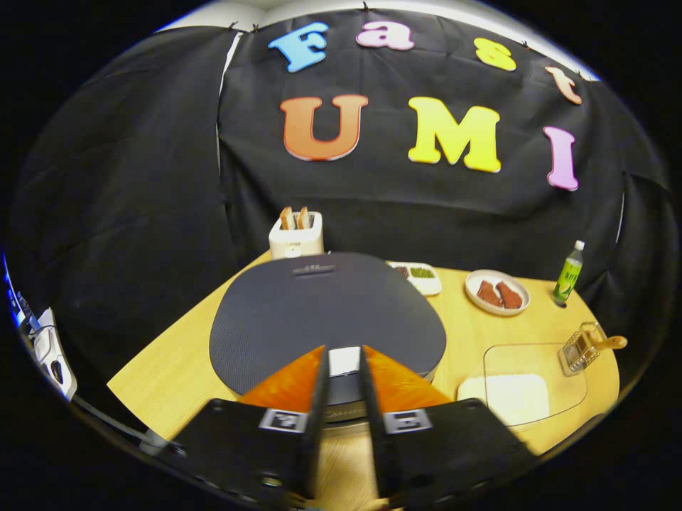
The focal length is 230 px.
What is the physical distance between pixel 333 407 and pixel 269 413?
5.9 centimetres

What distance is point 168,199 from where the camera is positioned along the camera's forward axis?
1.981 ft

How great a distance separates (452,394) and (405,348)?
233 mm

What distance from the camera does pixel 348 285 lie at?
22.3 centimetres

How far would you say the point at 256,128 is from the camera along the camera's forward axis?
67.0 cm

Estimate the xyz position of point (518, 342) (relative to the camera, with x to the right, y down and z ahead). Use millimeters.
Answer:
(367, 206, 329)

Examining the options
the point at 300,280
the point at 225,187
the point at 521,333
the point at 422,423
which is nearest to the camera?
the point at 422,423

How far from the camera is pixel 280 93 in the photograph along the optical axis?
23.76 inches

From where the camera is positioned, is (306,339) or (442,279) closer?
(306,339)

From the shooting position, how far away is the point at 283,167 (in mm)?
717

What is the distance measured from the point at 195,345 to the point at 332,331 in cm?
35.9

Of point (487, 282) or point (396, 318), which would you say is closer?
point (396, 318)

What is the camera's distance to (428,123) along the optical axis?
1.897ft

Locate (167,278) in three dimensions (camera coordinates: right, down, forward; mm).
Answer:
(-654, 96, 664)

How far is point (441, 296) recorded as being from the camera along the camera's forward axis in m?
0.521

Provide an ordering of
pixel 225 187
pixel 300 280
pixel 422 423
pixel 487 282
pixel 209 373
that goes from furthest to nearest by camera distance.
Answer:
pixel 225 187
pixel 487 282
pixel 209 373
pixel 300 280
pixel 422 423

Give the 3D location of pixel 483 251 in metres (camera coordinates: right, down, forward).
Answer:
(0.522, -0.017, 0.716)

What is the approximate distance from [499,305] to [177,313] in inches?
42.62

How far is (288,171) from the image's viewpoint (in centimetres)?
72.2

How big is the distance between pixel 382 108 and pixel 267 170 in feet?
1.529

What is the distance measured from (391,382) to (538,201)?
0.870m

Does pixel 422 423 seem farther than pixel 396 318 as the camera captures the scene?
No

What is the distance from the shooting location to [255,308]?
0.621ft
